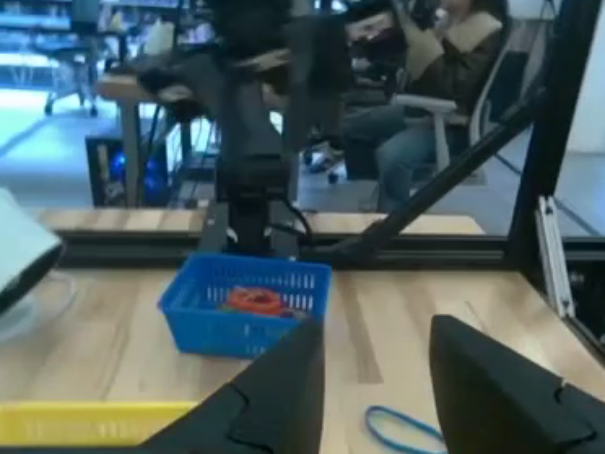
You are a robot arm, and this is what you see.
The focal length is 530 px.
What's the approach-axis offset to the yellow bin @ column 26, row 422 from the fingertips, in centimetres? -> 19.7 centimetres
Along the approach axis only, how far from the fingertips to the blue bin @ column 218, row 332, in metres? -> 0.334 metres
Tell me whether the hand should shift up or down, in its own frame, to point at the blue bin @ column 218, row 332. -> down
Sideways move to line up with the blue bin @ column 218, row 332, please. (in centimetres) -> left: 11.9 centimetres
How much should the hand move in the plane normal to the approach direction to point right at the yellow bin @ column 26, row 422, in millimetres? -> left: 221 millimetres and down: 178 millimetres
